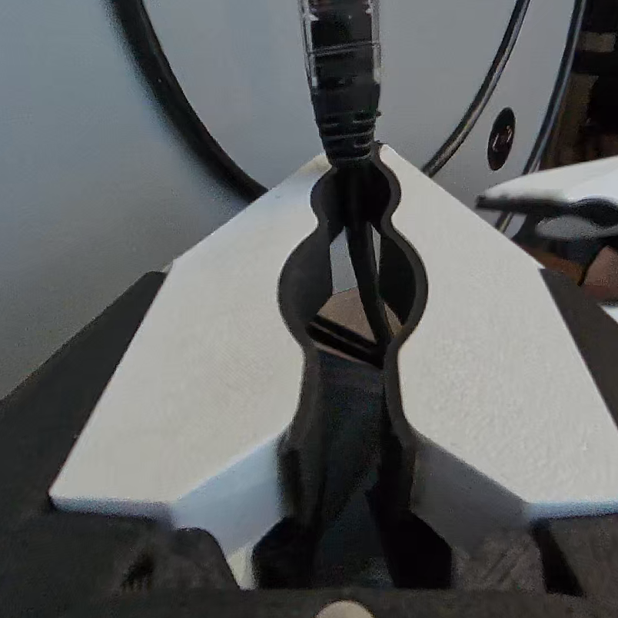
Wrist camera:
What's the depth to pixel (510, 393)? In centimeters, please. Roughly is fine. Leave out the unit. 8
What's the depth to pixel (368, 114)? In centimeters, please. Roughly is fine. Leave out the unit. 10
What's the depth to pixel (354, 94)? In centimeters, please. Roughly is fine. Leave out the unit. 10
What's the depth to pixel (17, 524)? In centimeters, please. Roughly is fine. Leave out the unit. 7
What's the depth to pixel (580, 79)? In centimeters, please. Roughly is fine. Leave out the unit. 283
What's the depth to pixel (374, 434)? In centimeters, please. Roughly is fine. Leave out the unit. 34
